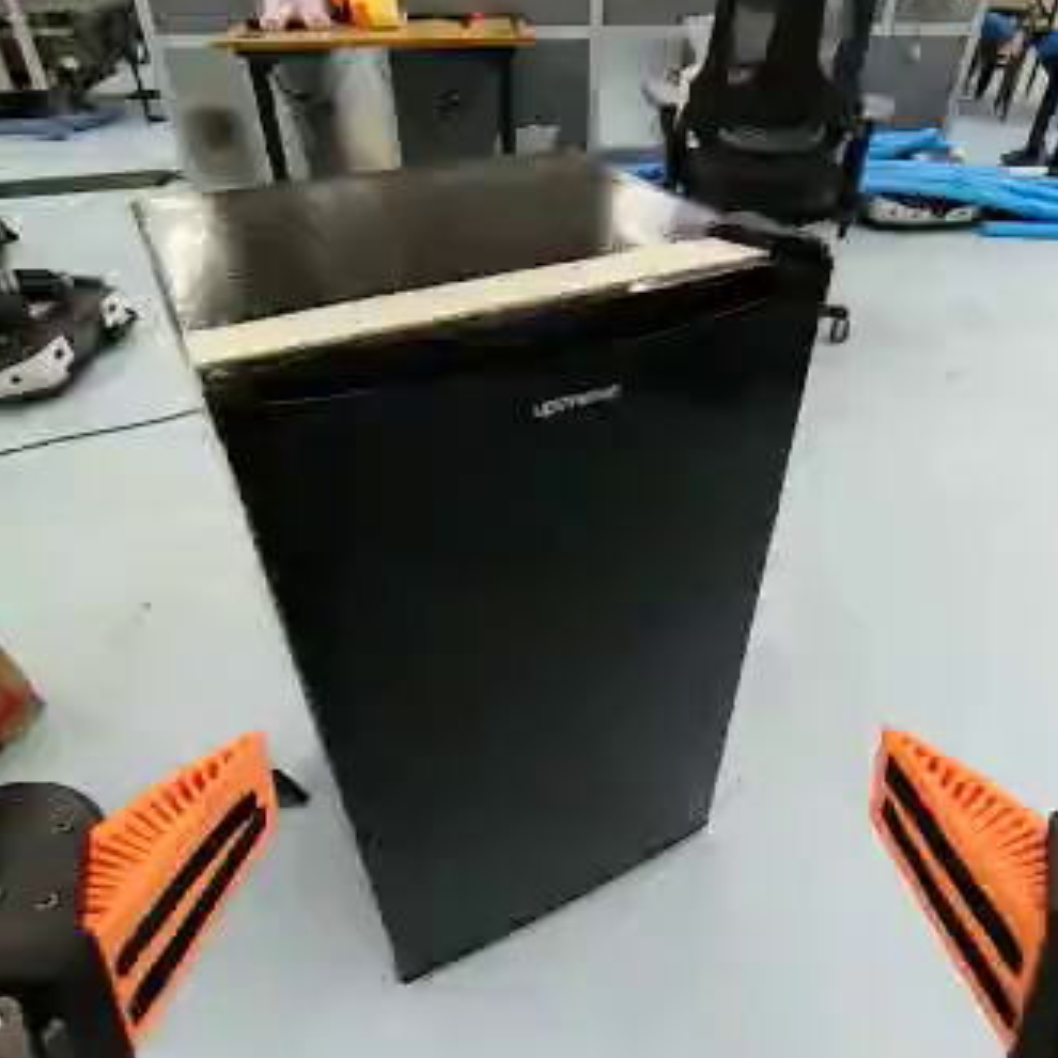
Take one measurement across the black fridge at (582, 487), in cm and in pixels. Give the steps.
Physical size ≈ 44.3 cm
Edges: (273, 593), (801, 412)
Size in the image = √((801 - 273)² + (593 - 412)²) = 558 px
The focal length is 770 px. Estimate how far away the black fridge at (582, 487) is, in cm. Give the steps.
Distance = focal length · physical size / size in the image = 770 · 44.3 / 558 = 61.1 cm
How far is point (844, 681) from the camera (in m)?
1.295
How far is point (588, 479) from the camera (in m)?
0.574
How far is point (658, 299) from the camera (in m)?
0.527
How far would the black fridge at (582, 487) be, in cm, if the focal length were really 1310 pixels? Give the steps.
Distance = focal length · physical size / size in the image = 1310 · 44.3 / 558 = 104.0 cm
